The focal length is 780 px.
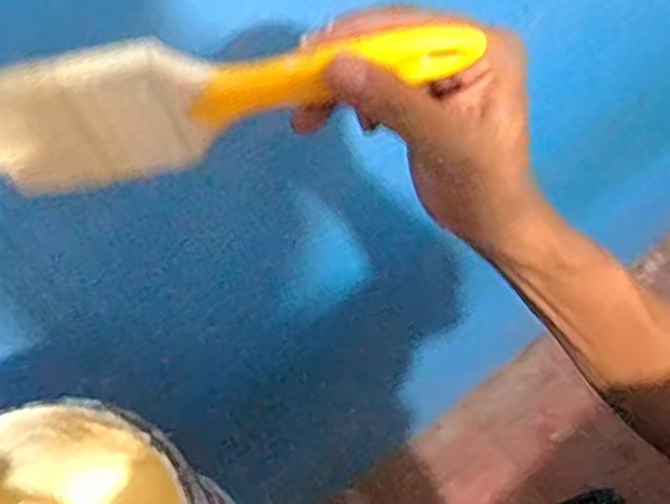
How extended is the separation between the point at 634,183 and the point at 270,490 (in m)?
0.970

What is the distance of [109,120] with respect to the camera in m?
0.319

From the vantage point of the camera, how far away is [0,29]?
0.389 metres

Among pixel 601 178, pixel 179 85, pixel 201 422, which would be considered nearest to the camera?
pixel 179 85

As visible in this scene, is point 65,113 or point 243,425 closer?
point 65,113

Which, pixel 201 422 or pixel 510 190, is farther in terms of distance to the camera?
pixel 201 422

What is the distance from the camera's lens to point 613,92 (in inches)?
67.09

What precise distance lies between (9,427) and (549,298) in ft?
1.030

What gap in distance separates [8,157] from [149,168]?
0.056 metres

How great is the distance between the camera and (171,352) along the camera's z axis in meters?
1.112

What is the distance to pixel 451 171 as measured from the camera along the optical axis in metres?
0.319

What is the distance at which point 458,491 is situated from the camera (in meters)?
1.445

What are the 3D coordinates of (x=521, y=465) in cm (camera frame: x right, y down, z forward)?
(34.3, 38.9, 143.0)

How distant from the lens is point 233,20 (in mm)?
480

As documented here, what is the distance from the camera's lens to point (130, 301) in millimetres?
1050

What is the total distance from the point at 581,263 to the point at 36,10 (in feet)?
0.962

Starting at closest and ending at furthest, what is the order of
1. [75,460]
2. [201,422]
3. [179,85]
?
[179,85], [75,460], [201,422]

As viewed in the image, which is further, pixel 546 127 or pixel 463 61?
pixel 546 127

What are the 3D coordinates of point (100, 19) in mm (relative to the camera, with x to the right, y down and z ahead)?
(-123, -123, 417)

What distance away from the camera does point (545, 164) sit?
5.656 feet

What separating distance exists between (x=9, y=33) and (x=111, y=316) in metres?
0.680

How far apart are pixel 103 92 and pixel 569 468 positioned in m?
1.295

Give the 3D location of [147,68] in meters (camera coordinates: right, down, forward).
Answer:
(-0.072, -0.070, 0.303)
